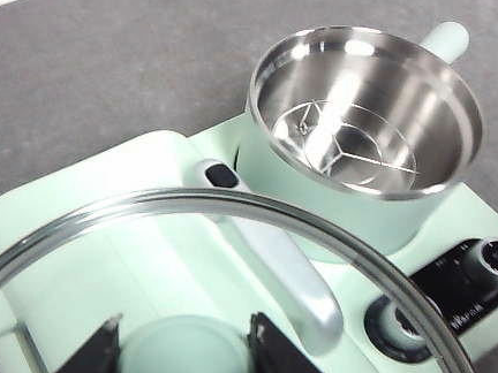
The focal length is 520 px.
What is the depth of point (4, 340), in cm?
31.9
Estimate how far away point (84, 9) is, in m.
0.606
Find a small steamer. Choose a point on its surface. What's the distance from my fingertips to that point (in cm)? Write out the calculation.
Where the fingertips would meet: at (189, 334), depth ≈ 12.3 cm
Small steamer: at (364, 118), depth ≈ 40.4 cm
Forward = object depth - fingertip depth = 40.4 - 12.3 = 28.1 cm
Right of the fingertips ≈ 13.7 cm
Down from the fingertips ≈ -10.0 cm
Distance = sqrt(forward^2 + right^2 + down^2) = sqrt(28.1^2 + 13.7^2 + (-10.0)^2) = 32.8 cm
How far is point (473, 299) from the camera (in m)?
0.366
